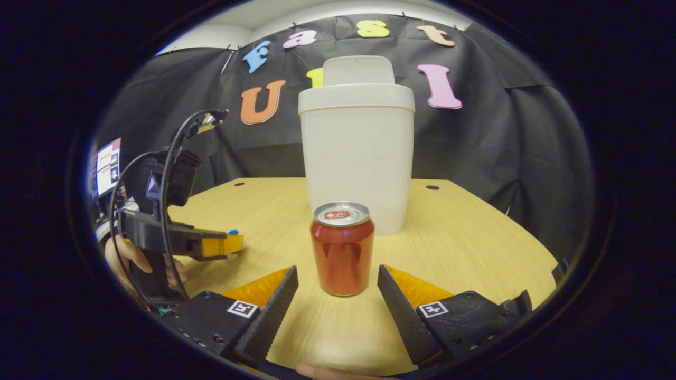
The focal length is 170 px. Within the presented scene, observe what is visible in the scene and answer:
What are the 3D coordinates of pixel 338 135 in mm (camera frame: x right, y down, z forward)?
(-2, -108, 255)

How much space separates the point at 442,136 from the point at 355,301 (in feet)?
2.48

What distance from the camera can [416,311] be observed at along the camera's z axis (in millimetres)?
67

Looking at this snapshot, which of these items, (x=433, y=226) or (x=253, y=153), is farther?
(x=253, y=153)

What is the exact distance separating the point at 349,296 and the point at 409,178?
0.758ft

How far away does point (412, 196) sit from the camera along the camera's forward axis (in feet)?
1.67

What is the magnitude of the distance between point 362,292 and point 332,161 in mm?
228

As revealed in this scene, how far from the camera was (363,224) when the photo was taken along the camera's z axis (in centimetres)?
15.9

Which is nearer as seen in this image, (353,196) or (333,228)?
(333,228)

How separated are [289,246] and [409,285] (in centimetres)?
22.8

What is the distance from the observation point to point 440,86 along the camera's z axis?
0.50 m

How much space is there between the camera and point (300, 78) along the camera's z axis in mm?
666

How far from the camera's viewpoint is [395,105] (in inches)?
8.52

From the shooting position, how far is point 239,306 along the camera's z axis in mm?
62

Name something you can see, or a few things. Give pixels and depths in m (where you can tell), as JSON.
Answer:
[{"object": "can", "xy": [343, 247], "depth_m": 0.148}, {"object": "counter", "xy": [465, 237], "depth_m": 0.264}, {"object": "paper", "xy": [232, 232]}]

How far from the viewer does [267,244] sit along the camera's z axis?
0.28 metres

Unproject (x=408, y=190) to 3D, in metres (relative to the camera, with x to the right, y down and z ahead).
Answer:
(0.124, -0.010, 0.288)

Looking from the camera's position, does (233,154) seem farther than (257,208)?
Yes
